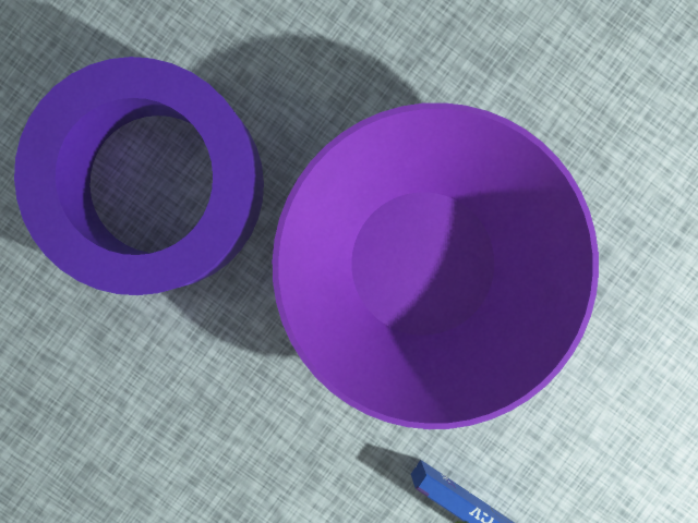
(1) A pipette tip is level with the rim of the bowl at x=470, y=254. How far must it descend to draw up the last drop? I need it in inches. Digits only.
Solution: 2.1
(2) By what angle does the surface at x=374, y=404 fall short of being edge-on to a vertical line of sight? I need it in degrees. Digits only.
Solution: 34
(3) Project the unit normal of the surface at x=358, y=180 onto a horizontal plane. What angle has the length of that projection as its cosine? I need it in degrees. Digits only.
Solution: 35
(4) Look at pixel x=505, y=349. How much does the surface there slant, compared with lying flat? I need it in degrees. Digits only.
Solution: 55
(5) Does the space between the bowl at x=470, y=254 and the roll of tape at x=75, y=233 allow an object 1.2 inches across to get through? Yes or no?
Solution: no
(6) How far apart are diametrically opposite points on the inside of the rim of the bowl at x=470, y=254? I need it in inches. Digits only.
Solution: 6.0
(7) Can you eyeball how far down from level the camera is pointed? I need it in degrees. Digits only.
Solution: 88
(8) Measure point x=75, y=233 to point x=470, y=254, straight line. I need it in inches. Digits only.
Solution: 8.1
